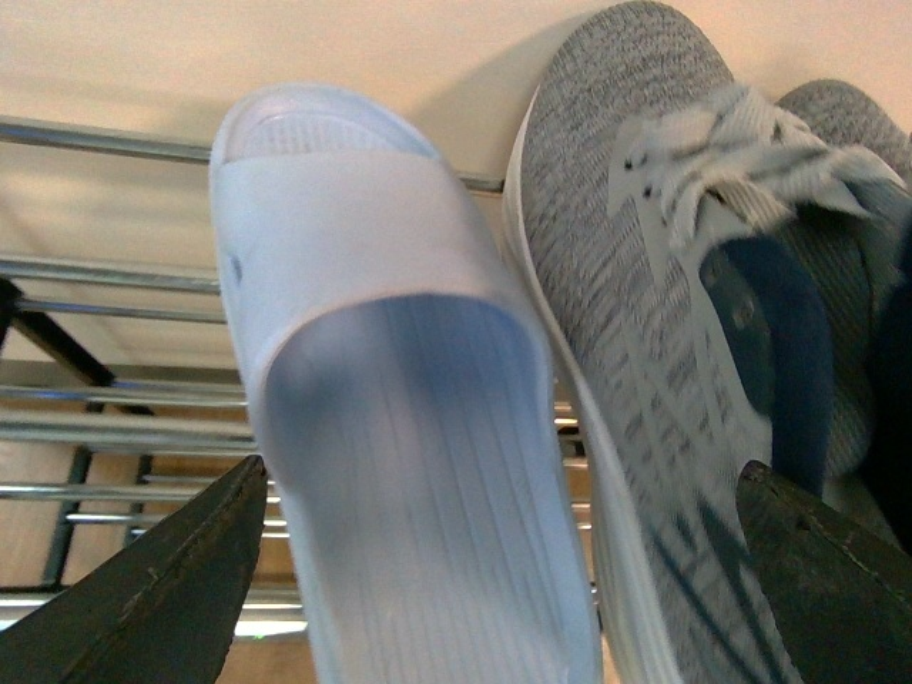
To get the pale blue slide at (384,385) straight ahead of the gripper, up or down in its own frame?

down

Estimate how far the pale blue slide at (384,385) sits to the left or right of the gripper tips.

3.0 cm left

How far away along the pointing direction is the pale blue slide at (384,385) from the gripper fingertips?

7.0 cm

